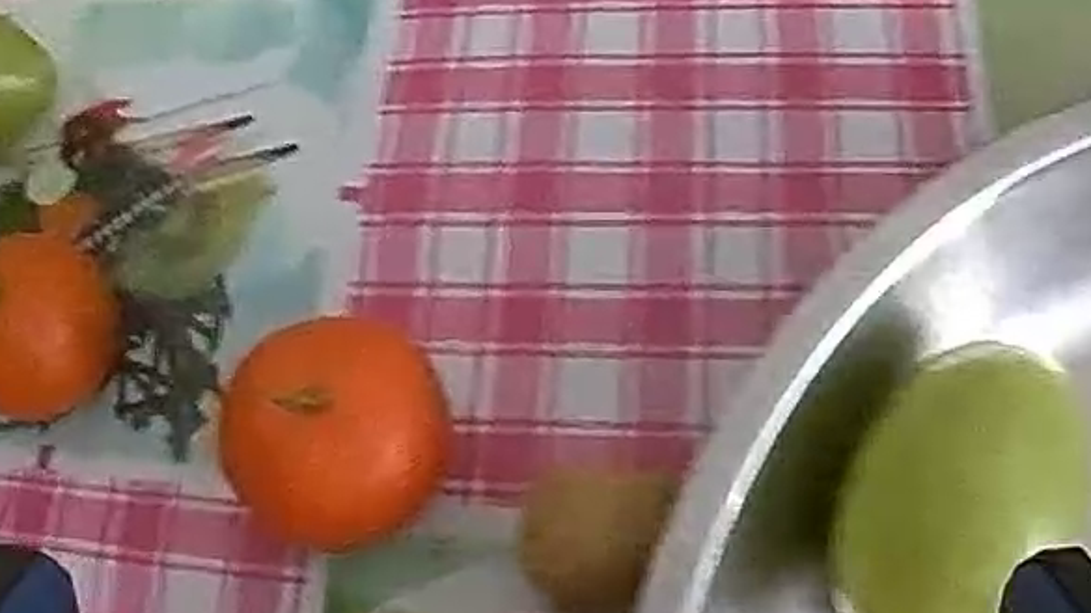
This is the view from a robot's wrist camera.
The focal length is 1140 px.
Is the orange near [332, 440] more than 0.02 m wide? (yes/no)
Yes

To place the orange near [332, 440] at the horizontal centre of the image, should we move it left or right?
Right

